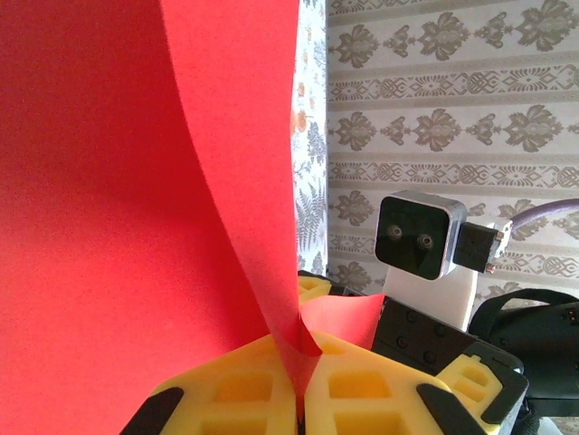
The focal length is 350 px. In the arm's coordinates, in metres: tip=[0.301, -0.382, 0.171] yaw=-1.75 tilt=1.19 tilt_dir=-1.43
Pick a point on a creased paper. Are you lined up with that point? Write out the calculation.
Creased paper: pixel (90, 181)
Going straight down, the gripper lands at: (114, 309)
Offset right in the picture ~ -0.003 m
Offset up in the picture ~ 0.044 m
Picture right, in the arm's axes = (cos(yaw), sin(yaw)) = (cos(-1.75), sin(-1.75)) = (-0.178, -0.984)
Picture up, in the arm's axes = (-sin(yaw), cos(yaw)) = (0.984, -0.178)
Move = offset right * picture right + offset up * picture up = -0.003 * (-0.178, -0.984) + 0.044 * (0.984, -0.178) = (0.044, -0.005) m
Goal = tip + move = (0.301, -0.382) + (0.044, -0.005) = (0.345, -0.387) m
Distance to move = sqrt(0.044**2 + (-0.005)**2) = 0.044 m
Lined up (within 0.02 m)? 0.044 >= 0.02, so no
